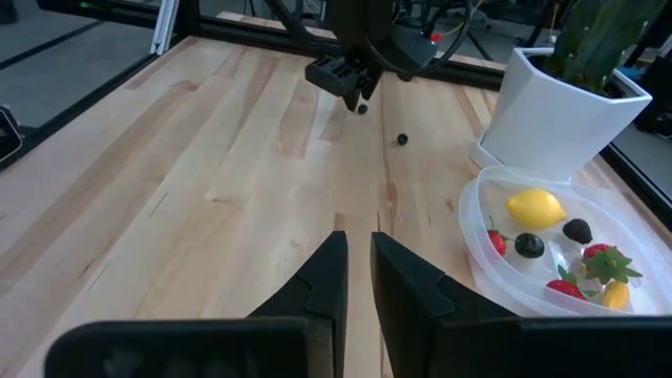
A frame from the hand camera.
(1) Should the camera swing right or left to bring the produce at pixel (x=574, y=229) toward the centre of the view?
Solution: Right.
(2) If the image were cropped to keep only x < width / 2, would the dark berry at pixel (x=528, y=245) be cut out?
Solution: Yes.
